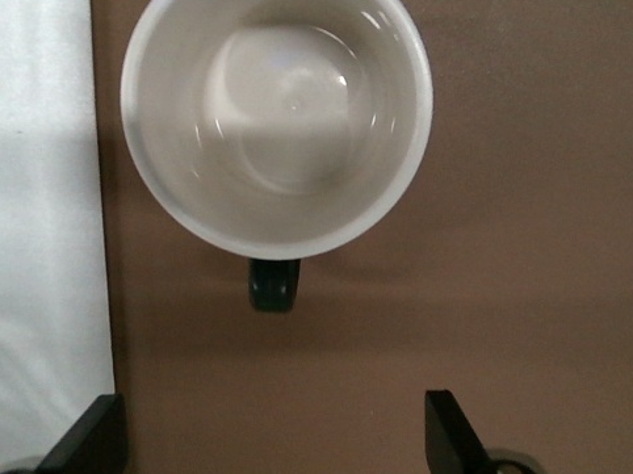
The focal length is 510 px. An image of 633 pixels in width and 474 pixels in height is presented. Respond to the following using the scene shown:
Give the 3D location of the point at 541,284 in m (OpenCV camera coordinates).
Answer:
(0.112, 0.023, 0.255)

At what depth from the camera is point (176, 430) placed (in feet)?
0.934

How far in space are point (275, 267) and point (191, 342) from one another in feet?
0.291

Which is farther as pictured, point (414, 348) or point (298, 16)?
point (414, 348)

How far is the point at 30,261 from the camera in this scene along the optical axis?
0.261m

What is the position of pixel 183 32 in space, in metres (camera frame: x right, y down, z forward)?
(-0.048, -0.074, 0.179)

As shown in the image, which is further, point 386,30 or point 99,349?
point 99,349

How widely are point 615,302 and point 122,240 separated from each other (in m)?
0.250

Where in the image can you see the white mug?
[279,96]

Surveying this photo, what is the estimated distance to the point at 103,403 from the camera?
0.141m

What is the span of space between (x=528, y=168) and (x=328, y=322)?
124 millimetres

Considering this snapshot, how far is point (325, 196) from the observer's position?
0.785 feet

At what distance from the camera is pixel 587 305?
256mm

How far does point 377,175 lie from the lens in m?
0.196

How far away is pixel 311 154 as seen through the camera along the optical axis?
242 millimetres

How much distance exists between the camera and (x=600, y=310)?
25.7 centimetres

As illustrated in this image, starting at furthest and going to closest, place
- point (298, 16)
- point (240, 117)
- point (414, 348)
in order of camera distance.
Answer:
point (414, 348)
point (240, 117)
point (298, 16)

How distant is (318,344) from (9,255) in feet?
0.547
